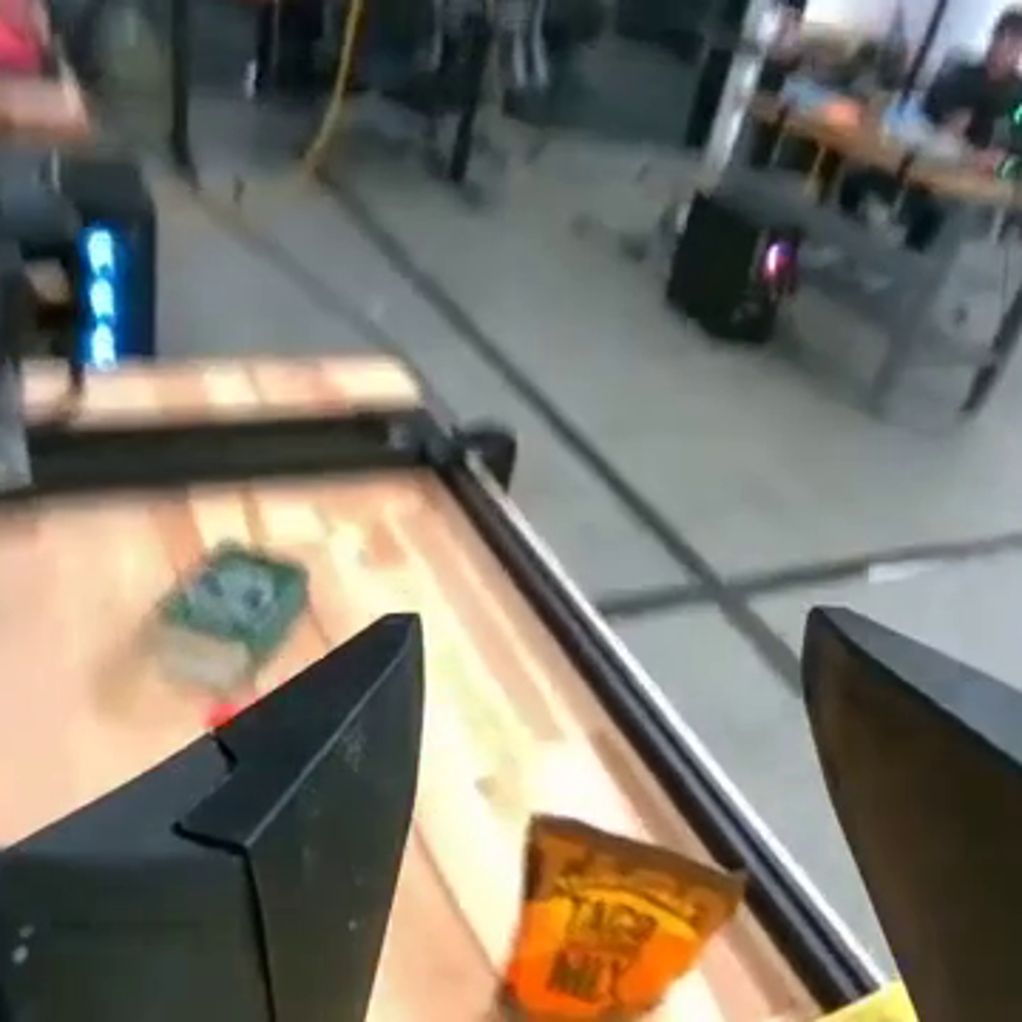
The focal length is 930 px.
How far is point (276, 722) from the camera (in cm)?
7.7
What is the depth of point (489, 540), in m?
0.659
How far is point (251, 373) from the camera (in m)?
0.777
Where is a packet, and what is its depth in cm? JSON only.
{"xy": [623, 912], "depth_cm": 33.3}
